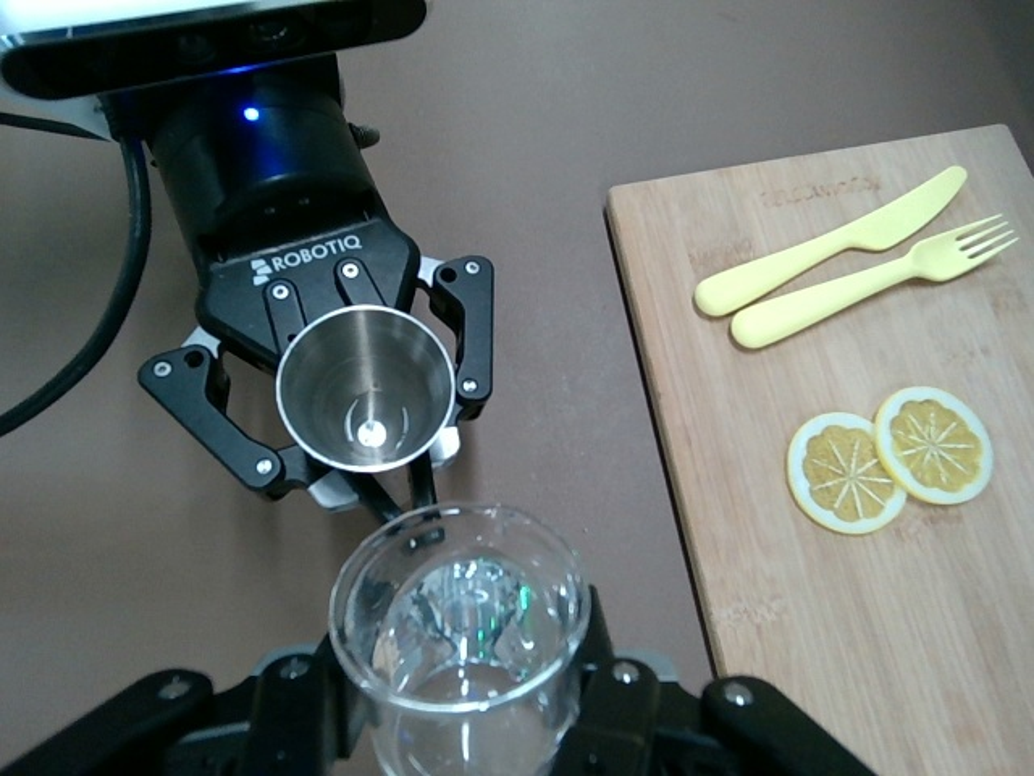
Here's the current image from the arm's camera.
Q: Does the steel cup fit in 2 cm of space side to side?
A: nope
